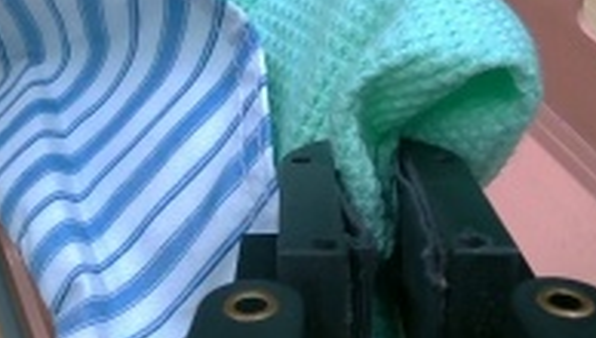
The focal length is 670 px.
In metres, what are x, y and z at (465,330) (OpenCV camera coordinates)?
(0.018, 0.018, 0.074)

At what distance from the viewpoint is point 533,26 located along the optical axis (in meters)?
0.328

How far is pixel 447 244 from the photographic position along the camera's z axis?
0.243 ft

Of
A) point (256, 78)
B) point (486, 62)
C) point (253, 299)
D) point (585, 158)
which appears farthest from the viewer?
point (585, 158)

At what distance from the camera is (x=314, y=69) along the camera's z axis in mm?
110

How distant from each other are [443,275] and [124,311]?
59 millimetres

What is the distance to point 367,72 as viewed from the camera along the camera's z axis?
9.5cm

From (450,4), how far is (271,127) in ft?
0.135

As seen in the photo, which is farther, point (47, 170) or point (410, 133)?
point (47, 170)

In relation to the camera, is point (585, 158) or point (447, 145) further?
point (585, 158)

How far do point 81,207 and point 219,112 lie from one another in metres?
0.032

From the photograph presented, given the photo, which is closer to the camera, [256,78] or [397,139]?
[397,139]

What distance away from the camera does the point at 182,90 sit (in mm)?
132

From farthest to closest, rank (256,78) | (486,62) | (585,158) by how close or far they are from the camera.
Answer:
1. (585,158)
2. (256,78)
3. (486,62)

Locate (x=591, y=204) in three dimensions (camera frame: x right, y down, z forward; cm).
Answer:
(13.3, 1.6, 30.2)

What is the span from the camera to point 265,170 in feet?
0.383

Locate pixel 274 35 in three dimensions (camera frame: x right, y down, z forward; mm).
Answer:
(-4, -26, 128)

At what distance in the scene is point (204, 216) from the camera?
117 millimetres

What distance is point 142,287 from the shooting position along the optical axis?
0.114 m

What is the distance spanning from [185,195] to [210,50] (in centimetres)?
3.0

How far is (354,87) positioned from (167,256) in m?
0.046

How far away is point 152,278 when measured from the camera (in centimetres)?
11.5
